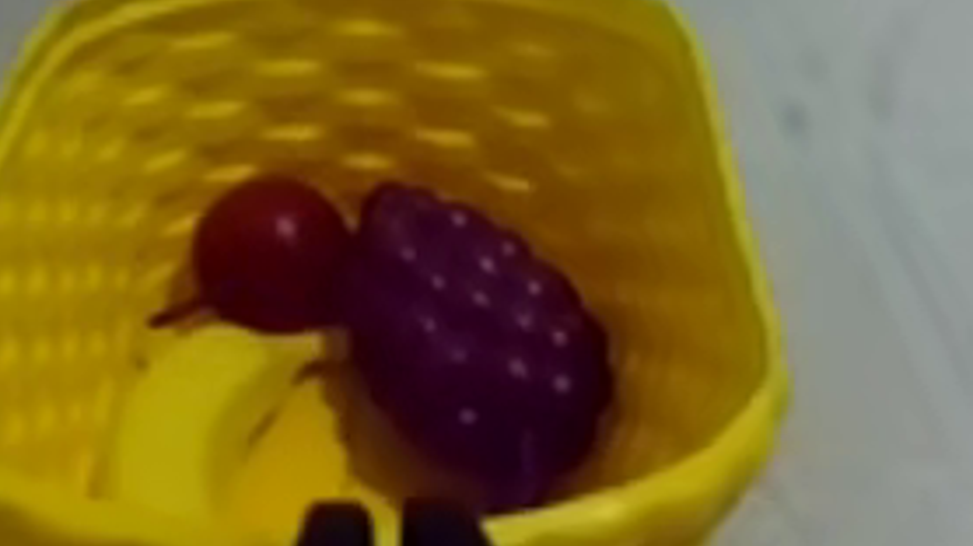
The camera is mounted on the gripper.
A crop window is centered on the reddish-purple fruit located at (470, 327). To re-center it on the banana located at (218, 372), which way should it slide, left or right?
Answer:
Left.
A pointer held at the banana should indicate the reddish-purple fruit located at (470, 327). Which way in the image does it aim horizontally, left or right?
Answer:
Right.
